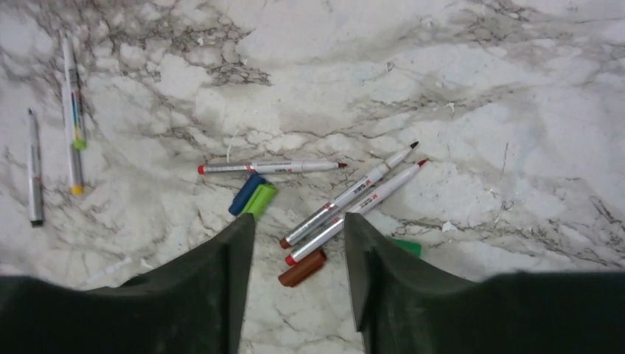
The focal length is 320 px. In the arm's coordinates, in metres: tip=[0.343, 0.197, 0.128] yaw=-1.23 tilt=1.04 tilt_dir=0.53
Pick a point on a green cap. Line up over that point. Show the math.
Green cap: pixel (265, 191)
Spot straight below the gripper: (346, 219)
Error right in the image ~ -0.065 m
Error up in the image ~ 0.024 m
Image right, in the arm's axes = (cos(yaw), sin(yaw)) = (cos(-1.23), sin(-1.23)) = (0.334, -0.942)
Image up, in the arm's axes = (-sin(yaw), cos(yaw)) = (0.942, 0.334)
Move = error right * image right + error up * image up = -0.065 * (0.334, -0.942) + 0.024 * (0.942, 0.334) = (0.001, 0.069) m
New position = tip + move = (0.343, 0.197) + (0.001, 0.069) = (0.344, 0.266) m
Length of the move = sqrt(0.001**2 + 0.069**2) = 0.069 m
Lined up before moving (within 0.02 m)? 0.069 >= 0.02, so no
